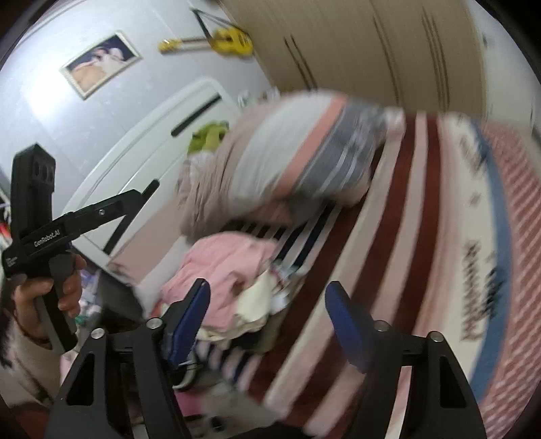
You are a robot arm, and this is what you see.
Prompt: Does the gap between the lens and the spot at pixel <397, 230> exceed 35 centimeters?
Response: Yes.

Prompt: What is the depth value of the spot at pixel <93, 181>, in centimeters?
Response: That's 86.0 centimeters.

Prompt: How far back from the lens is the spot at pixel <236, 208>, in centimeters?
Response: Its depth is about 68.7 centimeters.

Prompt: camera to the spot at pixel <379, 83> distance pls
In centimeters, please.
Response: Maybe 128.2 centimeters.

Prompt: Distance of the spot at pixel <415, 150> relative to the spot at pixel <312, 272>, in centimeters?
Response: Around 67.0 centimeters, point to point.

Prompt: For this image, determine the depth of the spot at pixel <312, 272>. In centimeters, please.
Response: 58.8 centimeters from the camera.

